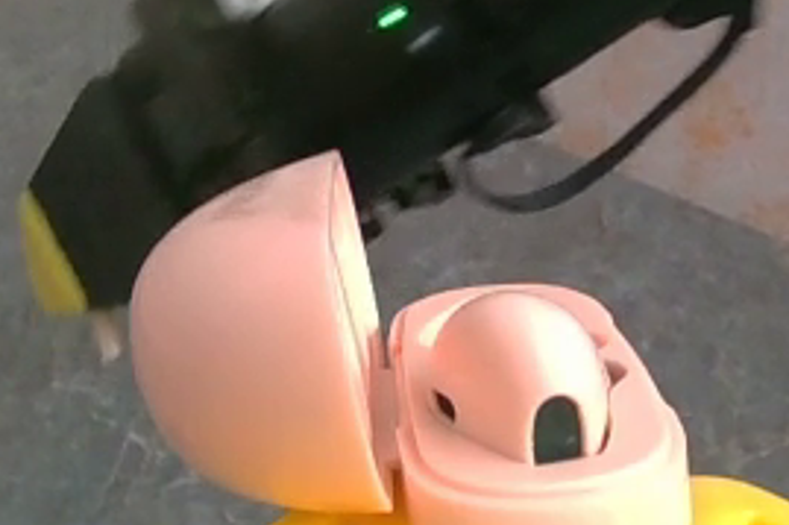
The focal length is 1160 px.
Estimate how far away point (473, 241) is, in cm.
65.2
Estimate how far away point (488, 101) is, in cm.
26.9
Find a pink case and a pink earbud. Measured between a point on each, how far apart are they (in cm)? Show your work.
Pink case: at (271, 379), depth ≈ 8.5 cm
Pink earbud: at (517, 373), depth ≈ 8.4 cm
Gap across the image ≈ 1.8 cm
Depth gap = 8.5 - 8.4 = 0.1 cm
Straight-line distance = √(gap across the image² + depth gap²) = √(1.8² + 0.1²) = 1.8 cm
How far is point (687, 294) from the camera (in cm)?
65.1
